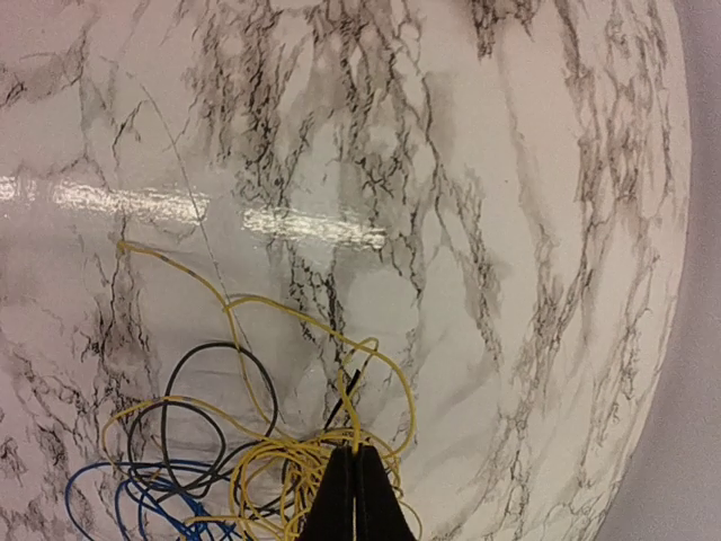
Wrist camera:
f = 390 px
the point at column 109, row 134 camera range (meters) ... 0.151
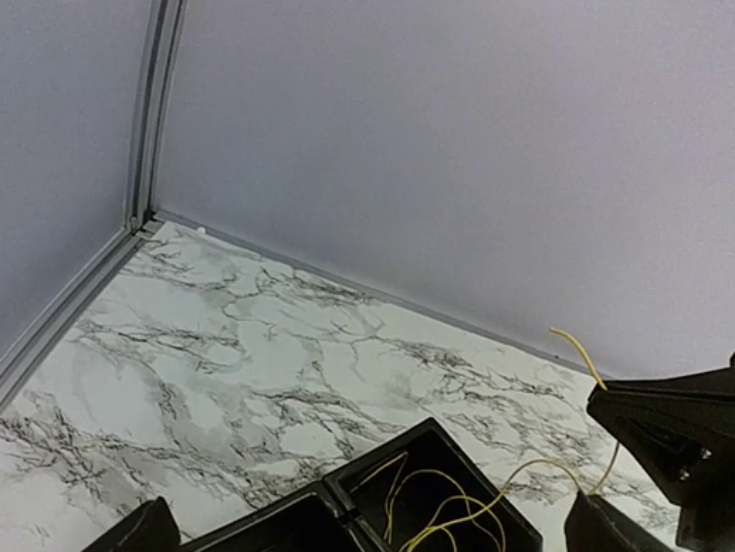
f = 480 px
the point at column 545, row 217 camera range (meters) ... 0.567
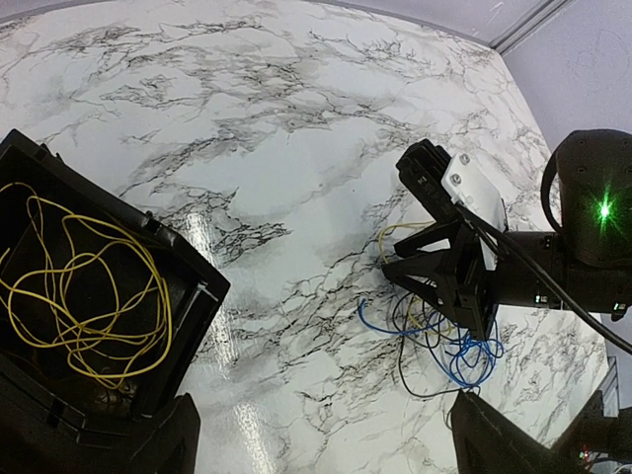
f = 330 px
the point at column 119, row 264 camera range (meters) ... 0.212
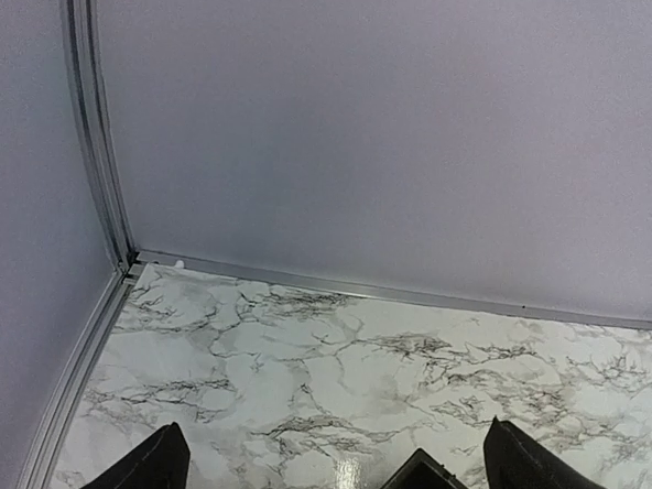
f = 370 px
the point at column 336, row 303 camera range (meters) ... 0.496
